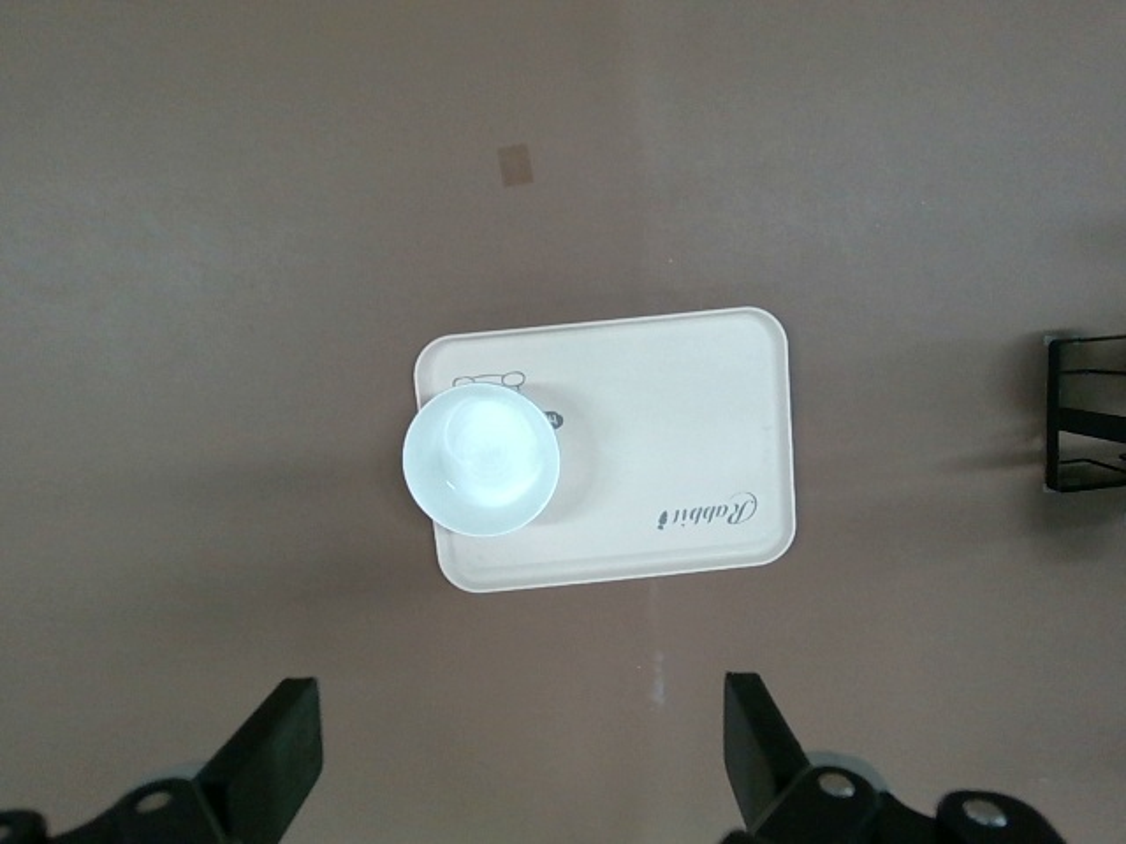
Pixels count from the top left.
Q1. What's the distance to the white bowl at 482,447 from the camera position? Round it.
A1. Roughly 56 cm.

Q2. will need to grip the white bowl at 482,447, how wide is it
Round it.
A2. Maybe 12 cm.

